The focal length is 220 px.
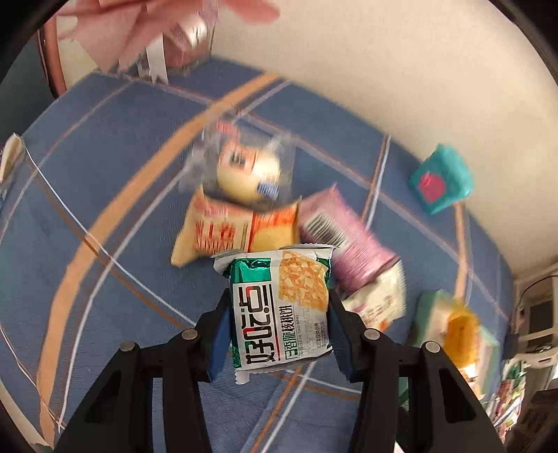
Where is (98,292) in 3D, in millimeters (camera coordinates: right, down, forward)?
(-161, 48, 138)

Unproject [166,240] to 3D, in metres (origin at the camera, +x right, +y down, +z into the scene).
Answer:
(-0.099, 0.001, 0.172)

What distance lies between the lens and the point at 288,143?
0.196m

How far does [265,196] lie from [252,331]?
0.385ft

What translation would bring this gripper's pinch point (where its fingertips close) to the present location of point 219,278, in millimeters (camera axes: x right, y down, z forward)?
(-49, -2, 43)

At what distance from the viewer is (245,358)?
0.303 feet

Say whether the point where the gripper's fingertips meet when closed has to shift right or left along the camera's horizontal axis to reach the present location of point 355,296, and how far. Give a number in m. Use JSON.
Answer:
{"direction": "right", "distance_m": 0.065}

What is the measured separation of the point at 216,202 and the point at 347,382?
20.2cm

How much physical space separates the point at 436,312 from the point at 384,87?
14.49 inches

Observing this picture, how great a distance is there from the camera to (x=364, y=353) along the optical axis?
6.9 centimetres

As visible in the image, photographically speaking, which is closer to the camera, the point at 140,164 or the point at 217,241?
the point at 217,241

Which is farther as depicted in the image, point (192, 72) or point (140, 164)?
point (192, 72)

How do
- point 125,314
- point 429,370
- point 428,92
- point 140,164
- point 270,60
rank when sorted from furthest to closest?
1. point 270,60
2. point 428,92
3. point 140,164
4. point 125,314
5. point 429,370

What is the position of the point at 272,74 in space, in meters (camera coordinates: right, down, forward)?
(-0.009, -0.298, 0.303)

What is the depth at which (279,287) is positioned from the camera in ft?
0.344

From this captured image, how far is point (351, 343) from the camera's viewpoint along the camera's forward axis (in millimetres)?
73

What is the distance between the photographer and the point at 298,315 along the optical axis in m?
0.102

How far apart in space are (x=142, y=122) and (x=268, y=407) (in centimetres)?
34.7

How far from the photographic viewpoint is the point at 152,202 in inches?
7.04

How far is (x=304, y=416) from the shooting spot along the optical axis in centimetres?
14.6

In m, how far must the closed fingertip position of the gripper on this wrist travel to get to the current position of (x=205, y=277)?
0.072

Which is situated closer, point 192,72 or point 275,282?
point 275,282

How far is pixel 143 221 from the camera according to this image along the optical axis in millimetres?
171

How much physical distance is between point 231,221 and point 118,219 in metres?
0.122

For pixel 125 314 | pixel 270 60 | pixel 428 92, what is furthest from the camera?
pixel 270 60

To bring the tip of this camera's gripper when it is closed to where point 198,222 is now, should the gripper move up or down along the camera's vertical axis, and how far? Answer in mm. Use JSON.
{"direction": "up", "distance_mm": 47}

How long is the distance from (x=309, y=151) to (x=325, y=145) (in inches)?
1.21
